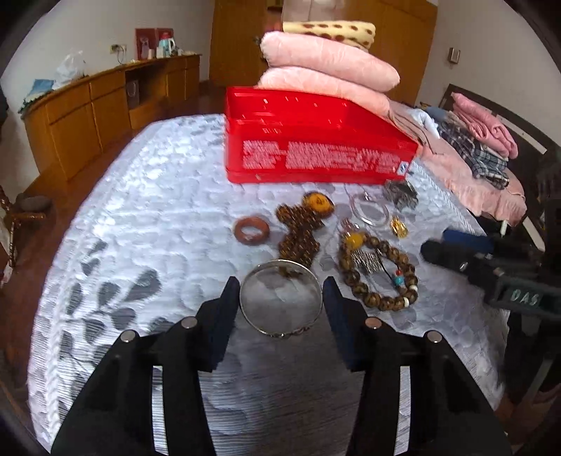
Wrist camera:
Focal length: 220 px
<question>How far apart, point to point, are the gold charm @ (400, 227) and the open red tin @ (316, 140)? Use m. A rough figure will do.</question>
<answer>0.13 metres</answer>
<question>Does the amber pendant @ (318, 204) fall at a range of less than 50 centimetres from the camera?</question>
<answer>yes</answer>
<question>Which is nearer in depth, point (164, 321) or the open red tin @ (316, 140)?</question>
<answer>point (164, 321)</answer>
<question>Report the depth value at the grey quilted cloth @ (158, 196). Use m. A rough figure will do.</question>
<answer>0.19 metres</answer>
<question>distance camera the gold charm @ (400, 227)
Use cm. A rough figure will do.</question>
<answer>21 centimetres</answer>
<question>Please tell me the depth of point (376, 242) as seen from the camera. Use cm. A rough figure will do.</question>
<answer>18 centimetres</answer>
